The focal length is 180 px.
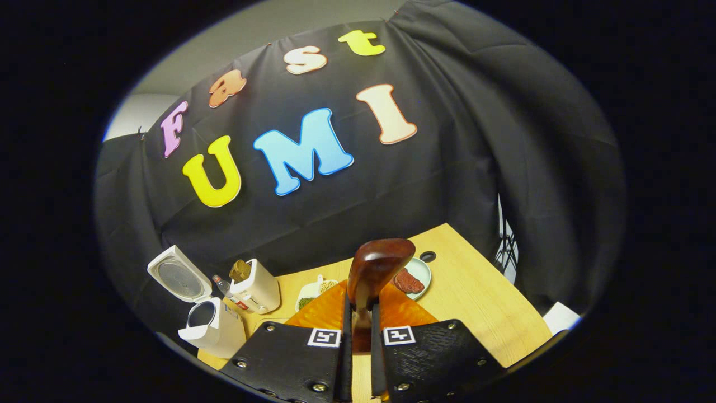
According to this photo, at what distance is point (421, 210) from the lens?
77.5cm

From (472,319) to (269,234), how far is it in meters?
0.829

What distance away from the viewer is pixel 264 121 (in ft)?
1.966

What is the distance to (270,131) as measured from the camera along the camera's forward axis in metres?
0.618

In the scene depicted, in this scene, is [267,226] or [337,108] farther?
[267,226]

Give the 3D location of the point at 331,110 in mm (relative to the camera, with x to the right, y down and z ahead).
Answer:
(-110, -430, 630)

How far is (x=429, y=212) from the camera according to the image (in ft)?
2.561

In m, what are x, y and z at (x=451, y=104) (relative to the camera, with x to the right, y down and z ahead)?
(0.386, -0.476, 0.575)

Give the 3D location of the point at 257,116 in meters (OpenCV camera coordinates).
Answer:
(-0.429, -0.421, 0.585)

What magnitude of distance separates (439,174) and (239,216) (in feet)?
3.015

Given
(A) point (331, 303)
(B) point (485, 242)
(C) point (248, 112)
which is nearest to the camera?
(A) point (331, 303)

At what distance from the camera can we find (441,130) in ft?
2.123

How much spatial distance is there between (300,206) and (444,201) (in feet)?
2.096

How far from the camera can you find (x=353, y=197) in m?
0.746

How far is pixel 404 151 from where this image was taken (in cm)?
69.5

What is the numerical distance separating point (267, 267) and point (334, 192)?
0.556m

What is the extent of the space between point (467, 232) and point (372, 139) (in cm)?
64.6

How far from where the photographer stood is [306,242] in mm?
776

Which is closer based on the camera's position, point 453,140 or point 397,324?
point 397,324

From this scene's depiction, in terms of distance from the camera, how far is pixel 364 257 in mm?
77

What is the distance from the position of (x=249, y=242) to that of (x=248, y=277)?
0.932 ft

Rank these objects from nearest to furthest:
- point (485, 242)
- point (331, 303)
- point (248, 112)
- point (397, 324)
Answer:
1. point (397, 324)
2. point (331, 303)
3. point (248, 112)
4. point (485, 242)
